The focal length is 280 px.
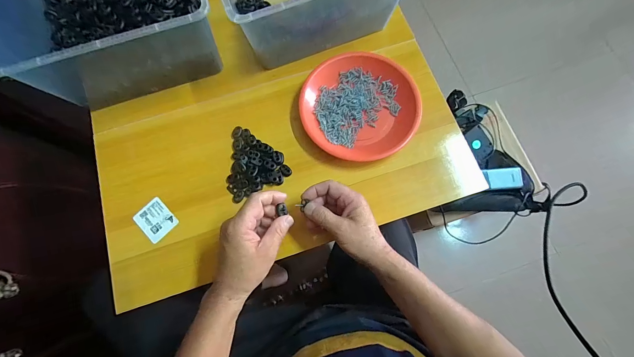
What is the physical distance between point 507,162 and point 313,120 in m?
0.58

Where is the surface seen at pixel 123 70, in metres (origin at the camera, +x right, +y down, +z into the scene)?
(-0.305, -0.170, 0.443)

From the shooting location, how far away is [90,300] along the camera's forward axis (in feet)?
1.50

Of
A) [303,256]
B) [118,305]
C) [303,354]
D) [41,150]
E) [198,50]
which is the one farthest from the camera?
[303,256]

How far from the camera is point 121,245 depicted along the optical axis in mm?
435

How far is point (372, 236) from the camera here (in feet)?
1.19

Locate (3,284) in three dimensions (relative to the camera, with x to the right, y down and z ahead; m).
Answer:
(-0.467, 0.157, 0.419)

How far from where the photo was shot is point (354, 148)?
0.46 m

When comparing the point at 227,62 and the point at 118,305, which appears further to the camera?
the point at 227,62

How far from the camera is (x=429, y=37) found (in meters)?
1.22

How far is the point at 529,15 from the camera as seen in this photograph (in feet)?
3.68

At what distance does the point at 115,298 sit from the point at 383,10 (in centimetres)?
62.8

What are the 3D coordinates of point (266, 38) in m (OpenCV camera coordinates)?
(-0.082, -0.225, 0.451)

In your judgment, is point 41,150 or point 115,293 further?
point 41,150

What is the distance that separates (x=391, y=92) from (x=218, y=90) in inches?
12.33

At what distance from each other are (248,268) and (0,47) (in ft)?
1.53

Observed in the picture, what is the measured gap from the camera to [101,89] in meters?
0.46

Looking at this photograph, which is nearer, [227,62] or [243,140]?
[243,140]

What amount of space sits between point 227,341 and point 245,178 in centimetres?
22.5

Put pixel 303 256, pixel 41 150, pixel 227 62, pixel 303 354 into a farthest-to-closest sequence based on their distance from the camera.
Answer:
pixel 303 256, pixel 41 150, pixel 227 62, pixel 303 354

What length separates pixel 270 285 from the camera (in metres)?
0.77

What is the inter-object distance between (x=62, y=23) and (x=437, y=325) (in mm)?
752

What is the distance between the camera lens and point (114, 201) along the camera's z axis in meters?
0.45
